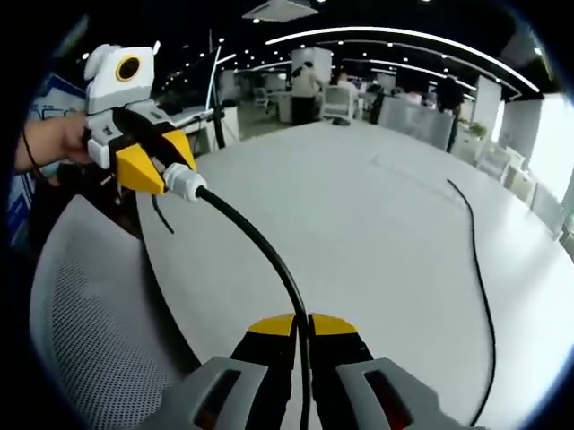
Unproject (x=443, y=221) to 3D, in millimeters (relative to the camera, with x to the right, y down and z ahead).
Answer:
(313, -1, 312)

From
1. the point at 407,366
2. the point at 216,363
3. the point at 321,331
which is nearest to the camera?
the point at 216,363

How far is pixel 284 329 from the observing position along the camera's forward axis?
0.082m

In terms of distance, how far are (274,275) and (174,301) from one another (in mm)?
142

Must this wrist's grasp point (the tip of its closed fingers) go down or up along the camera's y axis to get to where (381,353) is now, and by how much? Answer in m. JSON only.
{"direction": "down", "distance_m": 0.079}

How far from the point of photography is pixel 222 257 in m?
0.256

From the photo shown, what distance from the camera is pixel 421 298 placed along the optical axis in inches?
7.71

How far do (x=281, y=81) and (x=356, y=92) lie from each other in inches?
110.80

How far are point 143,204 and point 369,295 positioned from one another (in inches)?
20.27

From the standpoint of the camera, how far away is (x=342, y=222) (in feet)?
1.021

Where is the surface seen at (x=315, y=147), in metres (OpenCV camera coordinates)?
(0.066, -0.249, 0.593)

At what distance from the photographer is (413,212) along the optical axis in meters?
0.332

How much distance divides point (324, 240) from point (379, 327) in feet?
0.491

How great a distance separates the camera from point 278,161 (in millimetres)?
503

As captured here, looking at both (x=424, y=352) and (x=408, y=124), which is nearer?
(x=424, y=352)

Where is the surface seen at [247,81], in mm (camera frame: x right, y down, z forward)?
(-1308, -3822, 3999)

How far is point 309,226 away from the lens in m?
0.306

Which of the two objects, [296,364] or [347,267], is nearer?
[296,364]

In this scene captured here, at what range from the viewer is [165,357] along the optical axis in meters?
0.134

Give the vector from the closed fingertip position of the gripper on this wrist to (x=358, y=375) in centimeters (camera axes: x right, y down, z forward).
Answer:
(1.7, -1.1, -8.1)

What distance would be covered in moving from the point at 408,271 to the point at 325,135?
64.0 cm

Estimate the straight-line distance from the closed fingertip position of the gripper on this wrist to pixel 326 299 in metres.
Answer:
0.094

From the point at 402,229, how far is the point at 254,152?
476mm

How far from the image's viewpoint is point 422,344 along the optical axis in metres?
0.149

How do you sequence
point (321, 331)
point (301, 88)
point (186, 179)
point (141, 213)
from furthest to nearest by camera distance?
point (301, 88) → point (141, 213) → point (186, 179) → point (321, 331)

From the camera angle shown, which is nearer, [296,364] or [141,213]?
[296,364]

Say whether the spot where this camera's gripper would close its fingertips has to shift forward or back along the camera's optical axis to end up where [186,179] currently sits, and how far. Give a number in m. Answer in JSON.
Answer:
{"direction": "back", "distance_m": 0.023}
